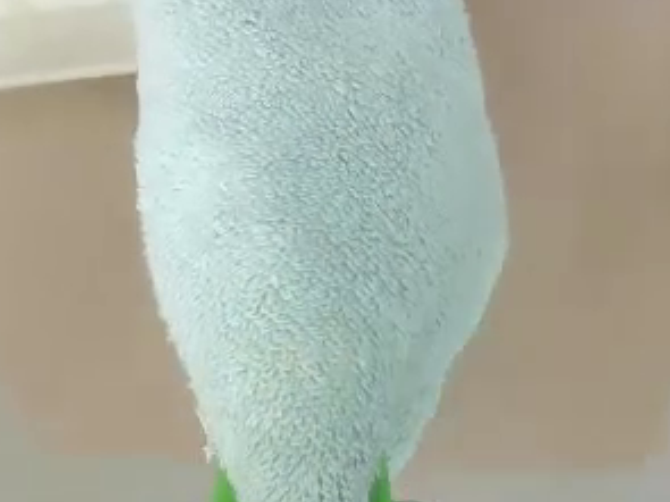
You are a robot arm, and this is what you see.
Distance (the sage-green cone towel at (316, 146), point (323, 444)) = 4.8 centimeters
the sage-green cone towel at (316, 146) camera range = 13.4 centimeters
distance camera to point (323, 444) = 11.7 centimeters
